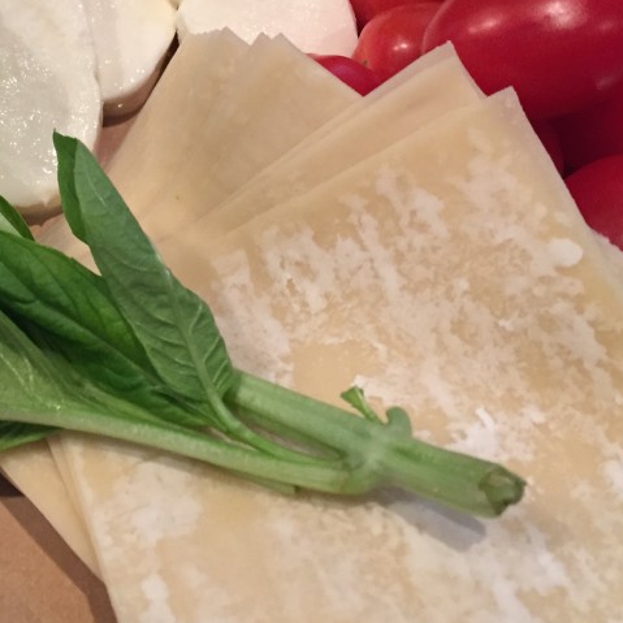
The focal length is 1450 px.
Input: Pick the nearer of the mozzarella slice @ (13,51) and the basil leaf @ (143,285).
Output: basil leaf
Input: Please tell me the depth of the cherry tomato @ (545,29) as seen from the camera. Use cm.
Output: 20.1
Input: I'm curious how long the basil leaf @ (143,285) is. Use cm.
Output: 3.8
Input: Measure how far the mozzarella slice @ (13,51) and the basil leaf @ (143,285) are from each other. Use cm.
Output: 6.6
